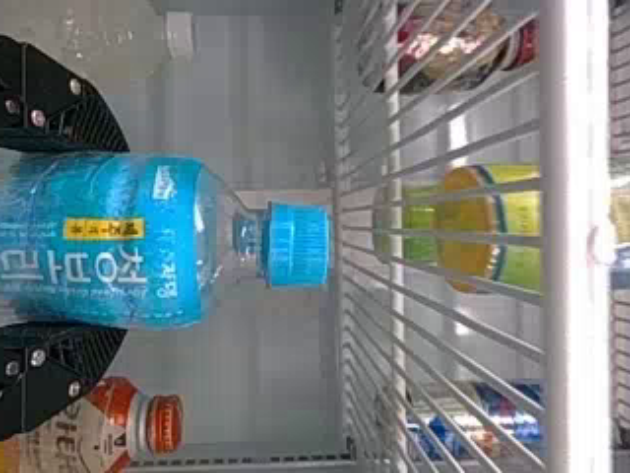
[request] Grasp planning: width of the blue cap seen at column 296, row 231? Use meters. Digits only.
[reply] 0.024
[request] What distance separates the blue-capped bottle seen at column 105, row 239 from the camera? Use meters. Digits only.
[reply] 0.136
